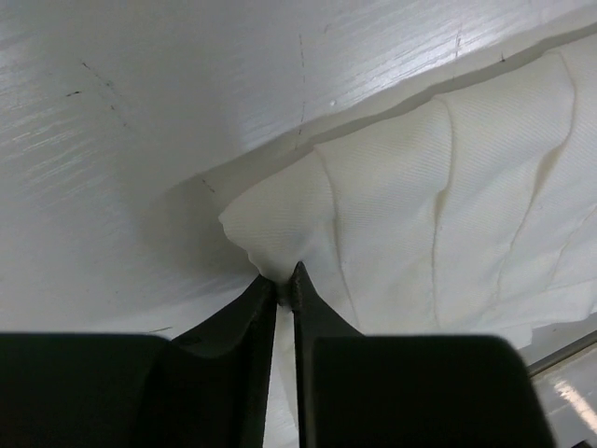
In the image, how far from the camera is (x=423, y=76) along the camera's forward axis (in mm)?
120

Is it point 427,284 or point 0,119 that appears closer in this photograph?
point 0,119

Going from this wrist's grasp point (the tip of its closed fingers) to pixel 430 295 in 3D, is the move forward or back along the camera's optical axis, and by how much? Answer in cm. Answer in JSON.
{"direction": "forward", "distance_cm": 3.3}

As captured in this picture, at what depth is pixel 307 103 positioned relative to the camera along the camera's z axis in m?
0.112

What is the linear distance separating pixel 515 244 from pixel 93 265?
18.0 cm

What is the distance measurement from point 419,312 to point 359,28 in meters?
0.139

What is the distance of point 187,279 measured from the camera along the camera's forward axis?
0.137 m

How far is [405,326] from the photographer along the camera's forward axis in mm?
195

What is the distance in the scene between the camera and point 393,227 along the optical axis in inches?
5.53

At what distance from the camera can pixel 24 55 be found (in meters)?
0.083

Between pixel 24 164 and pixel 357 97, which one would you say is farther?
pixel 357 97

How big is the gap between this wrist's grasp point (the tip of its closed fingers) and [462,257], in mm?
84

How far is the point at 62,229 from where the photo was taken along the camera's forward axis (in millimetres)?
110

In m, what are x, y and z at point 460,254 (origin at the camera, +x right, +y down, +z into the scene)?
(0.074, 0.012, 0.166)

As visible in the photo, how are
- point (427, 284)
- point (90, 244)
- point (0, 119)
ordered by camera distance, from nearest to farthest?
point (0, 119), point (90, 244), point (427, 284)

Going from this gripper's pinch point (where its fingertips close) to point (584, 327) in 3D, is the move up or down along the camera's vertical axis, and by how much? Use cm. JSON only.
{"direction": "down", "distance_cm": 6.8}

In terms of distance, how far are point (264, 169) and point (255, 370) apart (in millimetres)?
66

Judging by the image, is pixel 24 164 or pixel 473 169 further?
pixel 473 169

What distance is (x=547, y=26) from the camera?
0.124 meters

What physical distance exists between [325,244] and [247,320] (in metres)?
0.055

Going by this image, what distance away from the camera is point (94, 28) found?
8.5cm

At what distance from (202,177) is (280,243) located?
3.4 cm

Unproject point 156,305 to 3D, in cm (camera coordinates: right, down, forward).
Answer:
(-5.4, 3.0, 13.9)

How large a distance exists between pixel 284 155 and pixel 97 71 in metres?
0.056

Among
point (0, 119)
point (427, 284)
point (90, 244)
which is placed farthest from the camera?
point (427, 284)

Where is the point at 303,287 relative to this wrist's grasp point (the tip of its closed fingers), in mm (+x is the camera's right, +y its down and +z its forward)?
(8, 2, -35)

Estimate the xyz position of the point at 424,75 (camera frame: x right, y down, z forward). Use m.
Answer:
(0.042, -0.050, 0.120)
